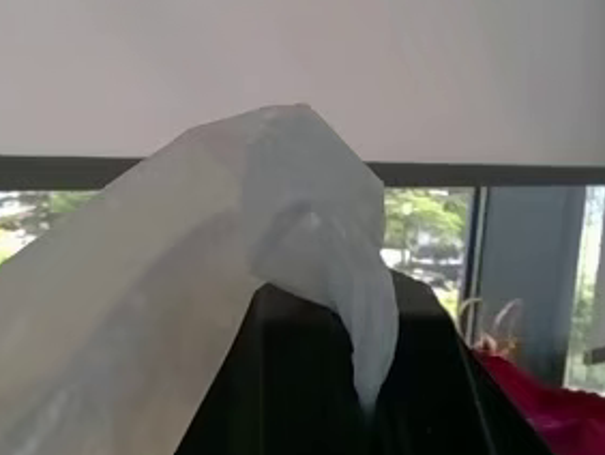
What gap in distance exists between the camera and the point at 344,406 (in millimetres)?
69

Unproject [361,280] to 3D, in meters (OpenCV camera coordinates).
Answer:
(0.005, 0.005, 0.078)

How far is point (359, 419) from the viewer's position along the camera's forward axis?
0.227 feet

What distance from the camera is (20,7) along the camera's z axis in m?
0.649

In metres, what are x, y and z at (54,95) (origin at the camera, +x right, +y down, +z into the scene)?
(-0.202, -0.108, 0.682)

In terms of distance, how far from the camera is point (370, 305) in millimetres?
76

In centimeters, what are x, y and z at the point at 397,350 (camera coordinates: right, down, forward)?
(0.8, 1.0, 7.2)

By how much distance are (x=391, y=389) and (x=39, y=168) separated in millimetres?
661

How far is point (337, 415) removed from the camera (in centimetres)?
6.9

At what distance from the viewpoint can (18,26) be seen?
651 mm

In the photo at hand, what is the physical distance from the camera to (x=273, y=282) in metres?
0.082

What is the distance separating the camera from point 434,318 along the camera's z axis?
74 millimetres

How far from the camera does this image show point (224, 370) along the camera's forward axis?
0.073 m
